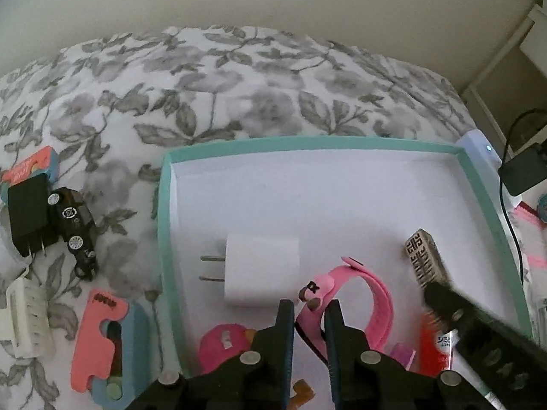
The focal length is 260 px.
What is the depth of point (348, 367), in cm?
7.8
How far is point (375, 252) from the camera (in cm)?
19.7
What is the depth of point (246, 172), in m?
0.189
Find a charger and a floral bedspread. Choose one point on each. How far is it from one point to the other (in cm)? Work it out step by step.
Charger: at (261, 266), depth ≈ 14.3 cm
Floral bedspread: at (113, 102), depth ≈ 18.5 cm
Gap in the image plane ≈ 23.0 cm
Depth gap = 18.5 − 14.3 = 4.2 cm
Distance = √(gap in the image plane² + depth gap²) = √(23.0² + 4.2²) = 23.4 cm
